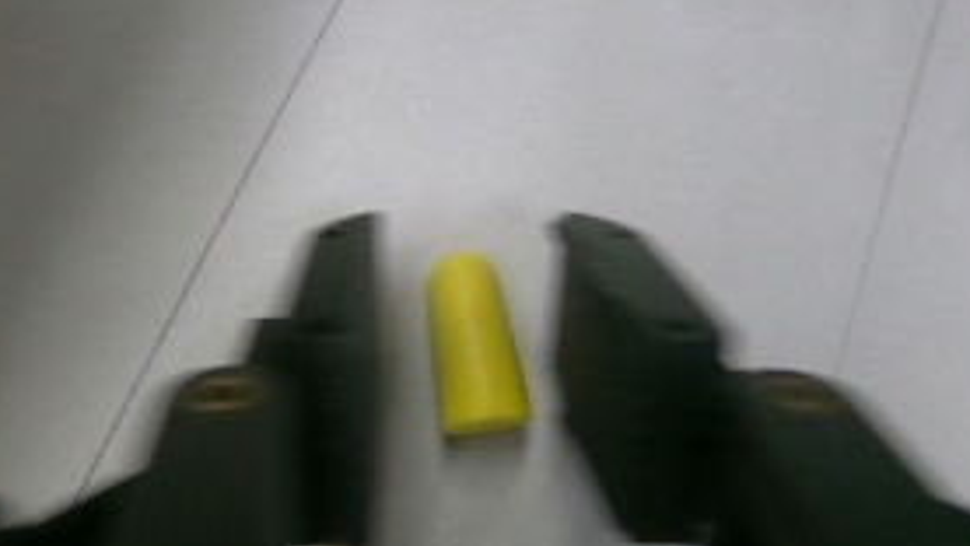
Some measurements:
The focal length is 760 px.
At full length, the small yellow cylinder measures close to 0.025m.
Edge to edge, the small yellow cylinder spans 0.010m.
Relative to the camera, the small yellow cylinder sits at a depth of 0.097m.
